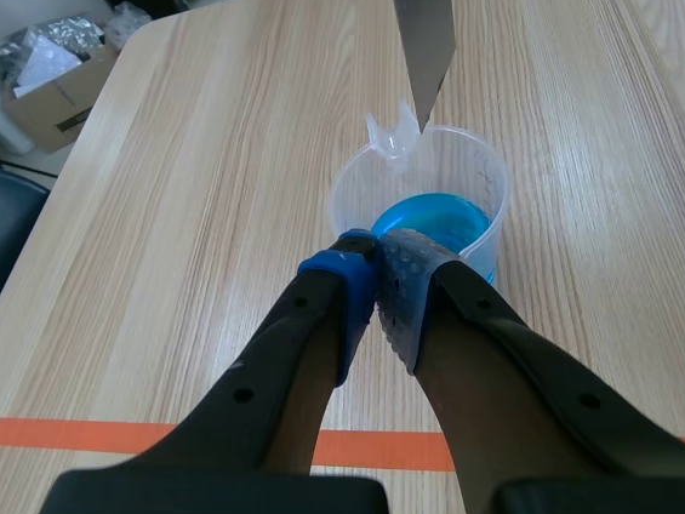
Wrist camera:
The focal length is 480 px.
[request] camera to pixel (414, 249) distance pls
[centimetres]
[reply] 10.0 centimetres
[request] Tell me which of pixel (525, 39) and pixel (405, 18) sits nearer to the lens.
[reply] Pixel (405, 18)
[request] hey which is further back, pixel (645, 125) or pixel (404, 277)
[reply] Pixel (645, 125)
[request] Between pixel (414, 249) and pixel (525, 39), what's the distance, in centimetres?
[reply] 38.9 centimetres
